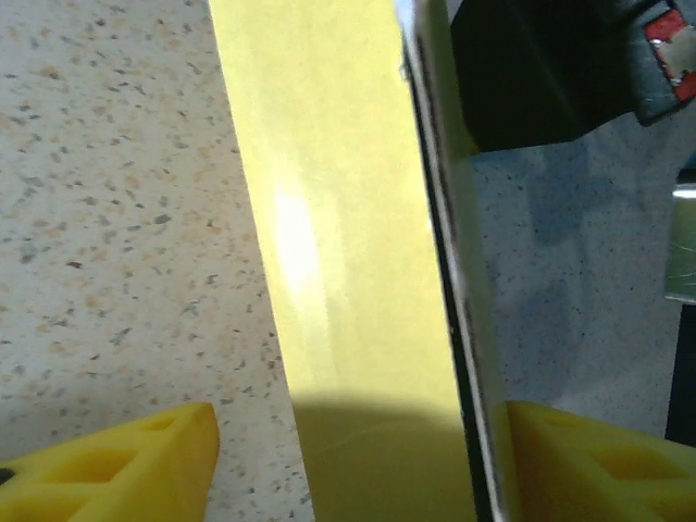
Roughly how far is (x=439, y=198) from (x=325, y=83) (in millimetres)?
25

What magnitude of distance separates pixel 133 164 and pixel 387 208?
10.8cm

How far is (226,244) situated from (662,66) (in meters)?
0.14

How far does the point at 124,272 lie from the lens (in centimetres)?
13.6

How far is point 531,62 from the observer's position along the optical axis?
4.85 inches

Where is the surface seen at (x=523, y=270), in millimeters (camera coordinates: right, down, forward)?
(105, 3, 256)

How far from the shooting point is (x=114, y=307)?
0.441 ft

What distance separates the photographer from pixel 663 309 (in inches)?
14.62

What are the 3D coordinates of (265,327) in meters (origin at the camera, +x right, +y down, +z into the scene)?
(-0.032, 0.024, 0.164)

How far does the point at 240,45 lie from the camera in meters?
0.07

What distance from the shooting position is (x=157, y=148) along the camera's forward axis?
141 millimetres

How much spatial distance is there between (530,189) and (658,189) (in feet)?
0.63

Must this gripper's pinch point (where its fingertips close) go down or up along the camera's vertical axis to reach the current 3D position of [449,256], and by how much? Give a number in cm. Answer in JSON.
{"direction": "up", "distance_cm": 3.6}

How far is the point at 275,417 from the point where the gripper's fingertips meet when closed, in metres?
0.08

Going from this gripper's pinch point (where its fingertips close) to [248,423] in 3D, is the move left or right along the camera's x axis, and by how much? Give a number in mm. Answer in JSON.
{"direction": "left", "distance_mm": 40}

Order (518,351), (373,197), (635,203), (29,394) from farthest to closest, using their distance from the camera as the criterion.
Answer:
(635,203)
(518,351)
(29,394)
(373,197)

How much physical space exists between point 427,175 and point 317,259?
23 millimetres

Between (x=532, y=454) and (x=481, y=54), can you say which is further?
(x=481, y=54)

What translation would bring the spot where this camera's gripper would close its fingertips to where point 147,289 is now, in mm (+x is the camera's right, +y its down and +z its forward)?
(-68, -27, 47)

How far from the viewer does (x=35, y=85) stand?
0.403 feet

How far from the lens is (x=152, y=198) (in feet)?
0.46

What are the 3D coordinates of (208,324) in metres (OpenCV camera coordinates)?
(-0.050, 0.021, 0.151)

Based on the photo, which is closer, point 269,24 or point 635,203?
point 269,24

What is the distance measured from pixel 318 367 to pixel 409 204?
0.03 meters

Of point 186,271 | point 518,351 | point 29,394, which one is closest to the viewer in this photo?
point 29,394

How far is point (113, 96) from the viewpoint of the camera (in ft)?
0.44

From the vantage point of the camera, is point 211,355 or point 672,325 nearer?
point 211,355
